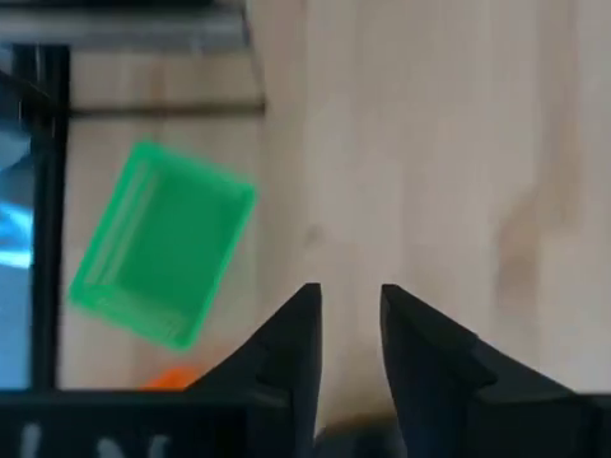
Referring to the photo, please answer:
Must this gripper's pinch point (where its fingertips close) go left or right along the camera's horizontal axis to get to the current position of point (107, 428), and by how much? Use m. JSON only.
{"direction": "left", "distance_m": 0.030}

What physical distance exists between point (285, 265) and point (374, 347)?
120 millimetres

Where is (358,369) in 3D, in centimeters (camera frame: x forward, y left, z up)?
(40.2, -5.2, -13.8)

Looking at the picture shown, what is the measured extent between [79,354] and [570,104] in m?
0.555

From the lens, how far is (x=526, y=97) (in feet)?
1.358

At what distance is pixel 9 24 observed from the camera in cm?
23.2

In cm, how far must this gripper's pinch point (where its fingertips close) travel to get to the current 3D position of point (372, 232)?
30.3

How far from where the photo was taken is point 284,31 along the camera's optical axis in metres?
0.414

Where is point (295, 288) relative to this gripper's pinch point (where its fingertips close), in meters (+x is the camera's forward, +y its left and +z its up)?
(0.294, 0.022, -0.040)

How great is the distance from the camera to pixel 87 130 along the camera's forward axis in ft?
1.341

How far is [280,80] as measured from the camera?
0.412 meters

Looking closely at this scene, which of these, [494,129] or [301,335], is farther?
[494,129]

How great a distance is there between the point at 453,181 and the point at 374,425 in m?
0.254

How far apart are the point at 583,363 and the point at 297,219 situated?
12.79 inches

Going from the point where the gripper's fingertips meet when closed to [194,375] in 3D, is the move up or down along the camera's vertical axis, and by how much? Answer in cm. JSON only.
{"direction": "down", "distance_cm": 12.5}

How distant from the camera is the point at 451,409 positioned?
0.065 meters

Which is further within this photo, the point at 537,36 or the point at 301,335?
the point at 537,36

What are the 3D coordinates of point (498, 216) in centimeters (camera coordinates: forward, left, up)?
(40.9, -19.5, 1.2)

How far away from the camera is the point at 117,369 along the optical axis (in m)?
0.399

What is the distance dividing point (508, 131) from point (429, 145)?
0.275 ft

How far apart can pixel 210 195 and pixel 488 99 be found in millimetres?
298

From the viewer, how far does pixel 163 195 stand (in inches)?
15.92

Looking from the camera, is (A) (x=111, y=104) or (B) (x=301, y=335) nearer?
(B) (x=301, y=335)

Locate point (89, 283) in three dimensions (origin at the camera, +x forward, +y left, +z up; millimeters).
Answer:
(381, 199, -50)

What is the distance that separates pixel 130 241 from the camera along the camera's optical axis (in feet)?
1.321
